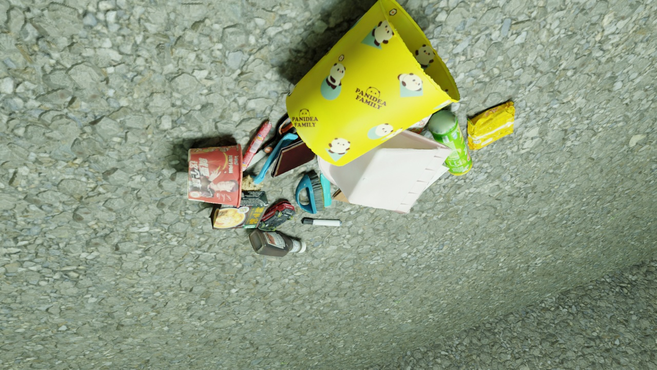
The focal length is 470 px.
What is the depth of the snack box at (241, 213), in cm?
112.1
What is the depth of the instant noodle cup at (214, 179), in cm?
100.0
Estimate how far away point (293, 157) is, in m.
1.05
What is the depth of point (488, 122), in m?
1.20
